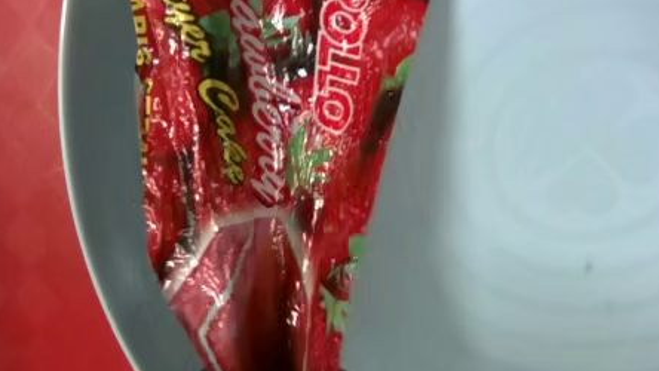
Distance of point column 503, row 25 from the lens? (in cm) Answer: Depth: 9.1 cm.
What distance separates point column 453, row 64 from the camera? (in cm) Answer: Approximately 9.4 cm.
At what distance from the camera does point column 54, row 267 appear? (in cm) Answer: Close to 12.1 cm.
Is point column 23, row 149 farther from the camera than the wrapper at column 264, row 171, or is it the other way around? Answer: It would be point column 23, row 149.
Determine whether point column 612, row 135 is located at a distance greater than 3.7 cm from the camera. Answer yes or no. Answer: Yes
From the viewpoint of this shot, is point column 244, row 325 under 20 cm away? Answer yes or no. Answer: Yes
